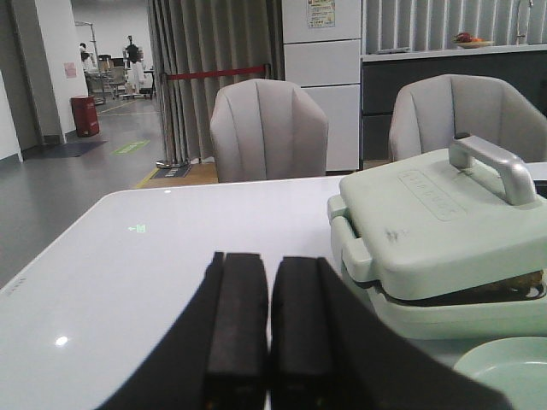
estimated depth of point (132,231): 0.689 metres
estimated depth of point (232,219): 0.719 metres
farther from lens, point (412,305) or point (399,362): Point (412,305)
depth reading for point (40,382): 0.378 metres
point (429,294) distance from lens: 0.347 metres
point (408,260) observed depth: 0.350 metres
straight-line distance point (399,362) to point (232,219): 0.658 metres
